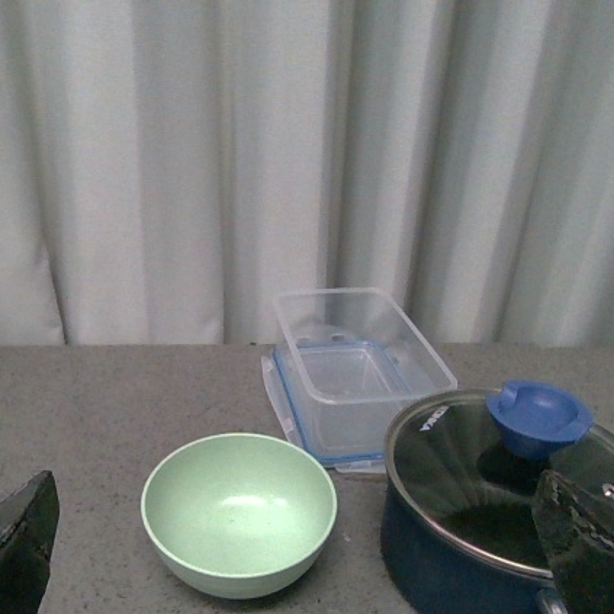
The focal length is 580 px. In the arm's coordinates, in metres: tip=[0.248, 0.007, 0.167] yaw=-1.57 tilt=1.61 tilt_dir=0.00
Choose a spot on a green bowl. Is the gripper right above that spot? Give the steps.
Green bowl: pixel (237, 511)
Going straight down, the gripper lands: below the image
Error right in the image ≈ -0.016 m
Error up in the image ≈ 0.261 m
Image right, in the arm's axes = (cos(yaw), sin(yaw)) = (cos(-1.57), sin(-1.57)) = (0.001, -1.000)
Image up, in the arm's axes = (-sin(yaw), cos(yaw)) = (1.000, 0.001)
Move = error right · image right + error up · image up = -0.016 · (0.001, -1.000) + 0.261 · (1.000, 0.001) = (0.261, 0.016) m
New position = tip + move = (0.248, 0.007) + (0.261, 0.016) = (0.509, 0.023) m
Distance to move = √(0.261² + 0.016²) = 0.261 m
Lined up (within 0.02 m)? 0.261 ≥ 0.02, so no
